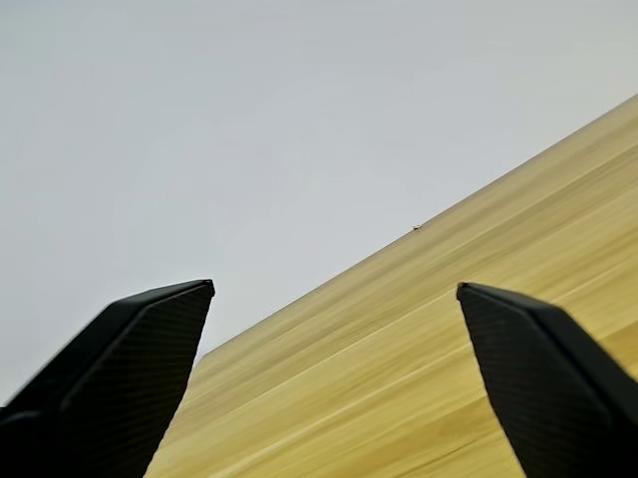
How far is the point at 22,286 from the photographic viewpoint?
27.93 inches

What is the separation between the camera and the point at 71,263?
27.19 inches

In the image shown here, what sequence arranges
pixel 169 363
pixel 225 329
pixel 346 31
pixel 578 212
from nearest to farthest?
pixel 169 363
pixel 578 212
pixel 346 31
pixel 225 329

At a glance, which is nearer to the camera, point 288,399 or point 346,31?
point 288,399

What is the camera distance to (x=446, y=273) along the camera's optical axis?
1.458 feet

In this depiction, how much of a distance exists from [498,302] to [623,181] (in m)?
0.475

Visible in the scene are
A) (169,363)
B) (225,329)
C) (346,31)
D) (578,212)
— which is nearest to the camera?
(169,363)

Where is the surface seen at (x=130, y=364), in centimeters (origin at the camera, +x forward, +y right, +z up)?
(6.0, -3.8, -2.1)

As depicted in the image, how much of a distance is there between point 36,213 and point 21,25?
0.370 meters

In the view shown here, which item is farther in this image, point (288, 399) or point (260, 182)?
point (260, 182)

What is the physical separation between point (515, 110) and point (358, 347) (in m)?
0.546

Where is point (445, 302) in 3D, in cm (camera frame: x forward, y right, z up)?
(38.2, 15.4, -5.5)

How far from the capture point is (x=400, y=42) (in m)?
0.541

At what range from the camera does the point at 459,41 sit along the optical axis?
21.27 inches

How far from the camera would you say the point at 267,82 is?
1.879ft

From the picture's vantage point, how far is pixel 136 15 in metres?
0.550

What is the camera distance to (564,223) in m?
0.381

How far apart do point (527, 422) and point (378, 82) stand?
62.0 cm

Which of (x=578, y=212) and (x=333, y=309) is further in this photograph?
(x=333, y=309)

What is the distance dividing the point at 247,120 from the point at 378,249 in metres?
0.384

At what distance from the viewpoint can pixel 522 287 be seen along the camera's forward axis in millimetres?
322

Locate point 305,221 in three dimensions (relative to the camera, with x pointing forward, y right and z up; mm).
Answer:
(652, -39, 81)

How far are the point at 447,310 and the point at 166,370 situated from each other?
0.348 m
